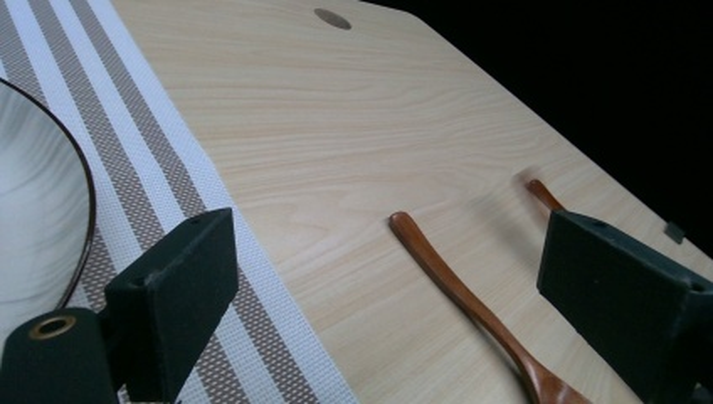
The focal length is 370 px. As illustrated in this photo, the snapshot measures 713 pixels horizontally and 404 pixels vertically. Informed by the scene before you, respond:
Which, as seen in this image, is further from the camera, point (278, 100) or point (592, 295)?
point (278, 100)

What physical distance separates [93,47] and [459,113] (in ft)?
1.099

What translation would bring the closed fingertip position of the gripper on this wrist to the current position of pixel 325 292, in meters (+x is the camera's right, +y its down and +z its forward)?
(-0.025, 0.036, 0.064)

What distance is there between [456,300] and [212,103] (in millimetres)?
197

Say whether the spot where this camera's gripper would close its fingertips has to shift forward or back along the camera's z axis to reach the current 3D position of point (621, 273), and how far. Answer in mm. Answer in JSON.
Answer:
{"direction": "back", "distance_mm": 41}

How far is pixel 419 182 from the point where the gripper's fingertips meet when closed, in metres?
0.172

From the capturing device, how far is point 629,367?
7.1 centimetres

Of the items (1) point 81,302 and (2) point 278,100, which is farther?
(2) point 278,100

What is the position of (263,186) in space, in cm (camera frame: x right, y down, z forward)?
(-5.3, -0.9, 20.9)

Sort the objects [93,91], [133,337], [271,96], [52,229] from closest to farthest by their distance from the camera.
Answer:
[133,337]
[52,229]
[93,91]
[271,96]

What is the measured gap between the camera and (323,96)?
30.8cm

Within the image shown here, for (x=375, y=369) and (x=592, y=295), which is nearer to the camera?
(x=592, y=295)

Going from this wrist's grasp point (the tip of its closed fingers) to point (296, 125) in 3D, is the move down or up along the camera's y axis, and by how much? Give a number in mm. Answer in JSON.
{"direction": "up", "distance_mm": 63}

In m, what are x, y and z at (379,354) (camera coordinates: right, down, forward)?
(0.010, 0.070, 0.167)

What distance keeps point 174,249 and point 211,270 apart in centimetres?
1.1

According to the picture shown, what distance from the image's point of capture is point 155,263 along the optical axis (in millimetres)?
66

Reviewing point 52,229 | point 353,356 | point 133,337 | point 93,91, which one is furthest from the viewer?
point 93,91

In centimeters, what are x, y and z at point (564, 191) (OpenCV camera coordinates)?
(21.9, -1.2, 38.3)

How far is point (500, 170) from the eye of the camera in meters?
0.352

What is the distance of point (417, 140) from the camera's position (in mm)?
324

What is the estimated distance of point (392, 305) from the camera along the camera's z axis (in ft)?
0.621

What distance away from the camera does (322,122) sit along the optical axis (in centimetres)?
28.0

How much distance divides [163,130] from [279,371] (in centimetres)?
14.7

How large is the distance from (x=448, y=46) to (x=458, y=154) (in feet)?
1.064

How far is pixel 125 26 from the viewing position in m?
0.259

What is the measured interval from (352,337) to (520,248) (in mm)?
169

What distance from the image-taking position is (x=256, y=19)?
0.358 m
